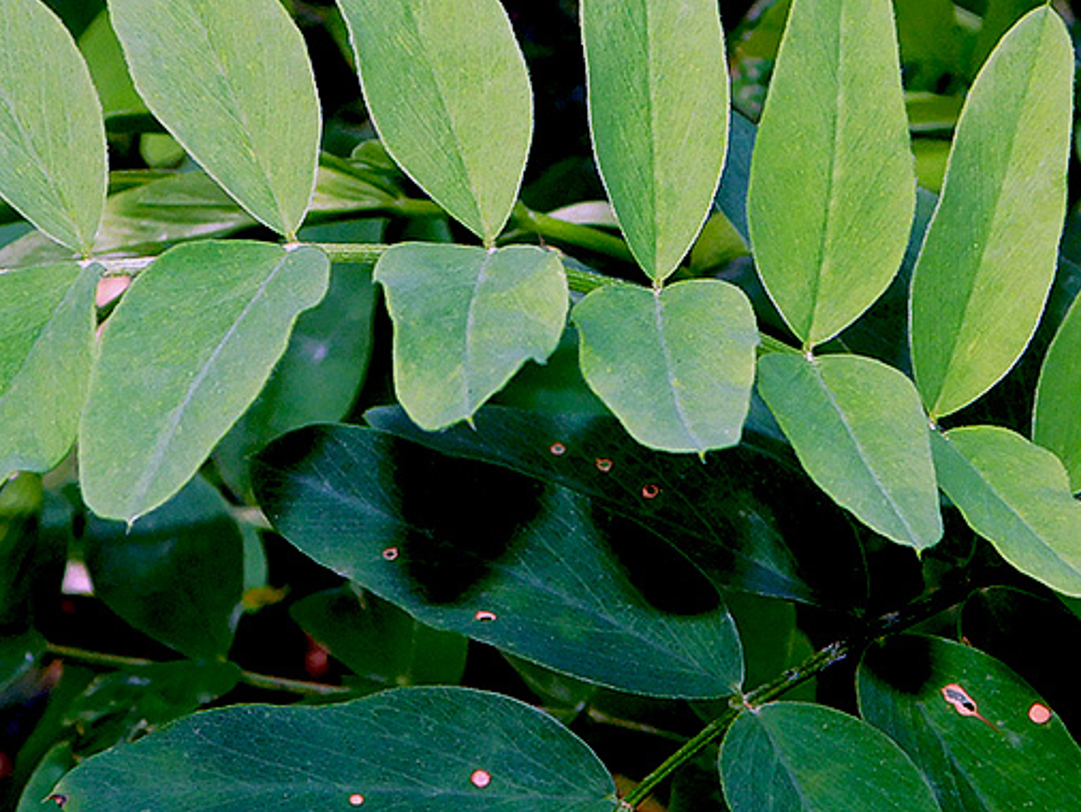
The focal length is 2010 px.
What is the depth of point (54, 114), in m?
0.114
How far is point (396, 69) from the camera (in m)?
0.110
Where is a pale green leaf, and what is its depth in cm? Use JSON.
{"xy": [415, 16], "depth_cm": 11.0}
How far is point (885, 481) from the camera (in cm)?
9.7
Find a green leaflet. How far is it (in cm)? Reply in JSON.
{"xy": [353, 776], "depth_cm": 11.2}
